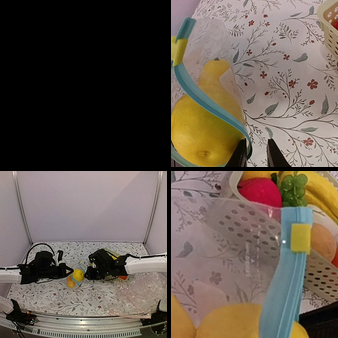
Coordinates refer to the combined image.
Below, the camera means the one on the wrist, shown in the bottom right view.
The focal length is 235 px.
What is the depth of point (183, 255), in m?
0.258
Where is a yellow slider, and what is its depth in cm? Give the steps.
Location: (299, 237)
Edges: (301, 224), (301, 252)
Size in pixels = 252 - 224 = 28 px
Real size ≈ 1.2 cm
Depth = focal length * real size / size in pixels = 235 * 1.2 / 28 = 10.1 cm
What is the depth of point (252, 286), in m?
0.315
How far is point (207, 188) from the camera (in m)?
0.313
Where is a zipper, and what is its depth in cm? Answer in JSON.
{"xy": [283, 310], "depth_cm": 8.4}
